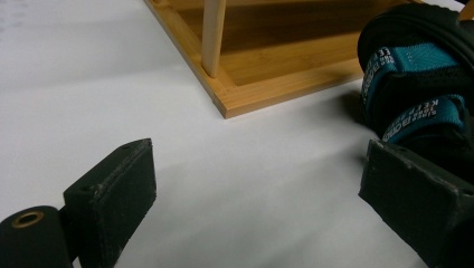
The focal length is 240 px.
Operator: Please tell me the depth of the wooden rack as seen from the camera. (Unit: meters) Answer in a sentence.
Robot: That's 0.227 m.
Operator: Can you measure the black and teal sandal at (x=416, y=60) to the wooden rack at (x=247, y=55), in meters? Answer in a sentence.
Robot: I'd say 0.131 m.
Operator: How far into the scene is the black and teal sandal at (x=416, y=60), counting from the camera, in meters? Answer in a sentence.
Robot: It's 0.145 m away.
